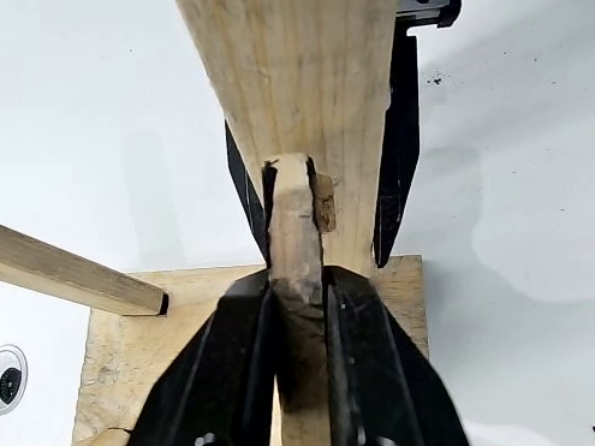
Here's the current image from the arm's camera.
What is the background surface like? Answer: It is a plain white surface with a few small marks and shadows.
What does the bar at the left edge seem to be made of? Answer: It seems to be made of light-coloured wood.
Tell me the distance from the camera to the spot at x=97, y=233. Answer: 29.9 cm
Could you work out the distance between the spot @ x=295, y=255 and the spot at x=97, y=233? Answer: 26.8 cm
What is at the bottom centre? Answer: Black gripper fingers holding a strip of wood
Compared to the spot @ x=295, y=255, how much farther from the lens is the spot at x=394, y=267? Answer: 13.3 cm
